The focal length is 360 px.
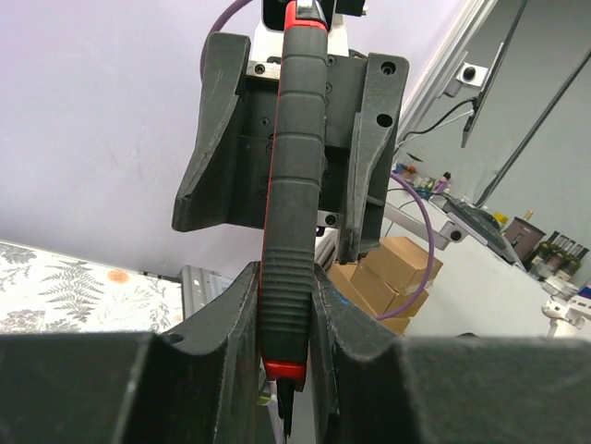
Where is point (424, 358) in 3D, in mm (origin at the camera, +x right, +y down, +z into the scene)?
(12, 12, 32)

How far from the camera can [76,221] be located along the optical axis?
0.68 meters

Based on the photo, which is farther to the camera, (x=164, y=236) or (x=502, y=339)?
(x=164, y=236)

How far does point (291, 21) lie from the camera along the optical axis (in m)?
0.13

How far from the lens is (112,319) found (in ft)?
1.93

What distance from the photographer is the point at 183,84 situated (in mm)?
619

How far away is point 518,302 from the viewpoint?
212.5 centimetres

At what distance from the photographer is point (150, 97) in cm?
61.5

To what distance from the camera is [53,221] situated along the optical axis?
0.67 m

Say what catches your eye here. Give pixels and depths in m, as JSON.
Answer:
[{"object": "red-and-black cutter", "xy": [294, 186], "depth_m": 0.121}]

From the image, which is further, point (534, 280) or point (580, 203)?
point (580, 203)

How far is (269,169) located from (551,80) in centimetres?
330.2

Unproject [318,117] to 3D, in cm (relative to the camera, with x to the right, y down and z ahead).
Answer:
(1.0, -3.7, 12.5)

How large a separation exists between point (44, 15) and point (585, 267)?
2655 millimetres

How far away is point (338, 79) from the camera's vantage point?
7.69 inches

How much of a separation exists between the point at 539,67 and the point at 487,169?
830 mm

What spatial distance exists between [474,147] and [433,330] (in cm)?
155.5

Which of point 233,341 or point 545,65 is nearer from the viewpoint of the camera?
point 233,341
